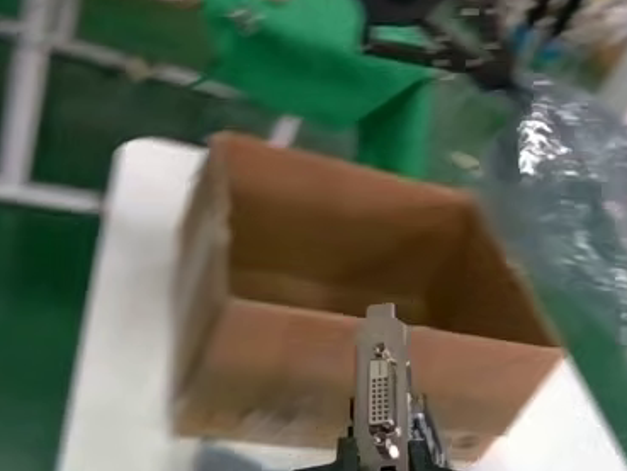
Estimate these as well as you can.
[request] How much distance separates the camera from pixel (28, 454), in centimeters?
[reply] Its depth is about 126 cm.
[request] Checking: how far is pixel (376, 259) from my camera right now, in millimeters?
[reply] Approximately 794 mm.
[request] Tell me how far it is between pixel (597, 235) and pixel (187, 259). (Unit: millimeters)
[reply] Close to 389 mm.
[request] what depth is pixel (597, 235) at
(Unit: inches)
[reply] I'd say 16 in.
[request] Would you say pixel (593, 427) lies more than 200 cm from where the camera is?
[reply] no
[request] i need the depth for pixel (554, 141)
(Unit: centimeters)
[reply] The camera is 41 cm from pixel (554, 141).
